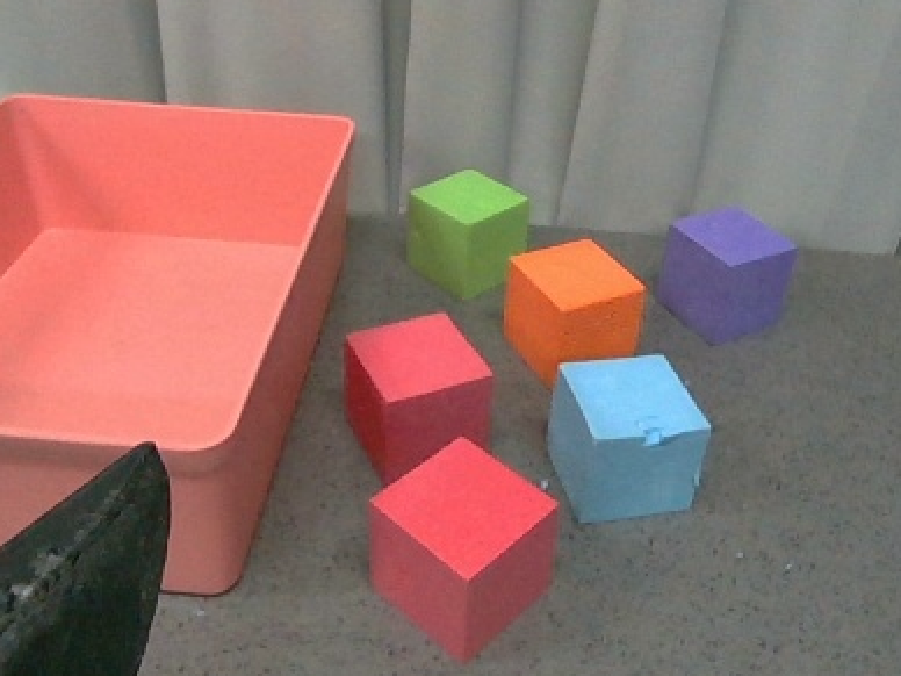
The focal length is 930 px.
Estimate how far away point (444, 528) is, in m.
0.382
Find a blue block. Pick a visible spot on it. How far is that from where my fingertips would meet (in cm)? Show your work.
Where the fingertips would meet: pixel (544, 506), depth ≈ 10.2 cm
Blue block: pixel (628, 430), depth ≈ 44.0 cm
Ahead = object depth − fingertip depth = 44.0 − 10.2 = 33.8 cm
Right of the fingertips ≈ 6.9 cm
Down from the fingertips ≈ 3.6 cm
Total distance = √(ahead² + right² + down²) = √(33.8² + 6.9² + 3.6²) = 34.7 cm
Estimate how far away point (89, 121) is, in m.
0.633
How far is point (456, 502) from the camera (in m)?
0.395
